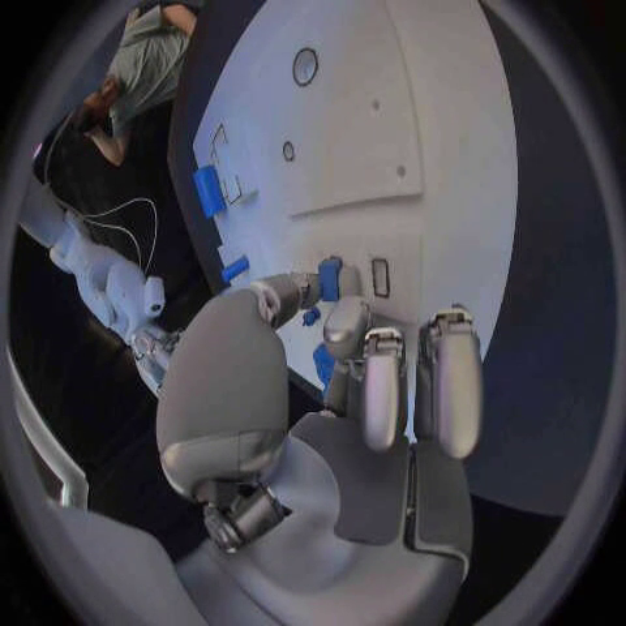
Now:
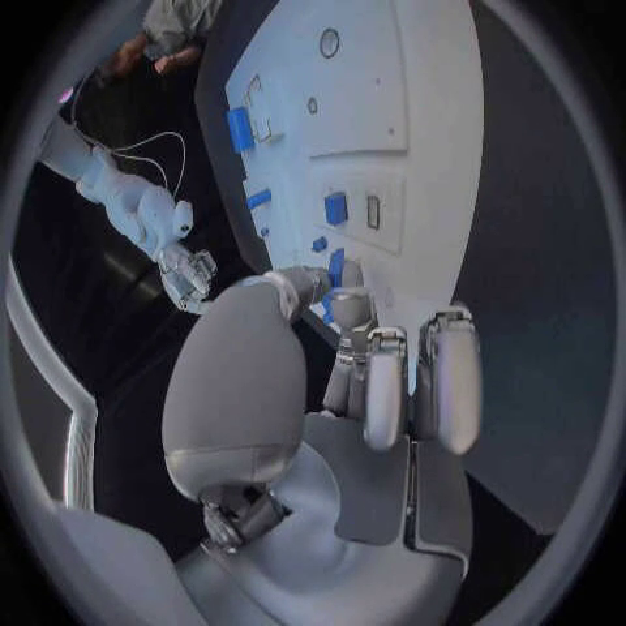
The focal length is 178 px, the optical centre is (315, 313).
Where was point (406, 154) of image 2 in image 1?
[421, 199]
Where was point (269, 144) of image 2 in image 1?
[241, 205]
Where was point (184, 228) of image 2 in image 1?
[156, 307]
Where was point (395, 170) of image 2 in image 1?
[408, 221]
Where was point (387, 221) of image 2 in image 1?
[400, 287]
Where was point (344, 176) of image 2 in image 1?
[339, 236]
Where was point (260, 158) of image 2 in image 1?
[233, 222]
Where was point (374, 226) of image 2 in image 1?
[383, 294]
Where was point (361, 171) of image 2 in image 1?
[361, 228]
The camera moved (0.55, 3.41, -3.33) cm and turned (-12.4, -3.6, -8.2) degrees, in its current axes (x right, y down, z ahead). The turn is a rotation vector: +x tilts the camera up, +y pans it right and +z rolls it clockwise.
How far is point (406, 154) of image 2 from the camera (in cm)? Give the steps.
Same point in image 1: (421, 199)
Lens distortion: too large to triangulate
Depth by eye ≈ 9.7 cm
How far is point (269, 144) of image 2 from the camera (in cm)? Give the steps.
Same point in image 1: (241, 205)
Lens distortion: too large to triangulate
Depth by eye ≈ 20.0 cm
